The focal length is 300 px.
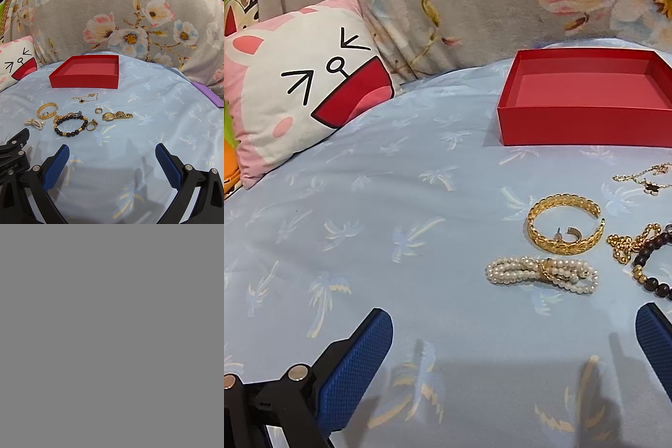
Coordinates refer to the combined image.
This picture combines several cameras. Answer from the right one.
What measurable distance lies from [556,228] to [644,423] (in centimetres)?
14.6

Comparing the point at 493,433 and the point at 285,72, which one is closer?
the point at 493,433

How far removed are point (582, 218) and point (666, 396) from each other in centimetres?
14.2

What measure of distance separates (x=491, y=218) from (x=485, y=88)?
0.338 meters

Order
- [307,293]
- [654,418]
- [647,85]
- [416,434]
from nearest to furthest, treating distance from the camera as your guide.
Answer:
[654,418] < [416,434] < [307,293] < [647,85]

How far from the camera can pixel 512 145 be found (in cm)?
31.9

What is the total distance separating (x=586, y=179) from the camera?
0.797 ft

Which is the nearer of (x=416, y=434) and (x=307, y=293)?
(x=416, y=434)

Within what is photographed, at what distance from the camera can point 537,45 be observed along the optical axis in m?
0.505

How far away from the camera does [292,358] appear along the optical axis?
6.70 inches

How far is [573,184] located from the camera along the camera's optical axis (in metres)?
0.240

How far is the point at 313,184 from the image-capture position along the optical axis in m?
0.364

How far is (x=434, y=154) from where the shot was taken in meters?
0.346

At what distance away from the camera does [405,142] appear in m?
0.396

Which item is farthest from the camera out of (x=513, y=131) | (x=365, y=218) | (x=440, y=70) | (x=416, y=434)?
(x=440, y=70)

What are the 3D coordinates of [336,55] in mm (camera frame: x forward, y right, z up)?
(469, -227, 306)

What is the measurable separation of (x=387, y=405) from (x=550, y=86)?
461 mm

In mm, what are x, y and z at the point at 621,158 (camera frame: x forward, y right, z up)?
(256, 171, 67)

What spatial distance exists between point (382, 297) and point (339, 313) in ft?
0.110

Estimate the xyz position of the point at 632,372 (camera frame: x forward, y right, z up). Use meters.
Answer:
(0.112, 0.086, -0.075)

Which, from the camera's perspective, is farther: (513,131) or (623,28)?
(623,28)

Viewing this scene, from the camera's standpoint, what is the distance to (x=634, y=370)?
0.113 m

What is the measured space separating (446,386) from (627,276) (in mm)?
125
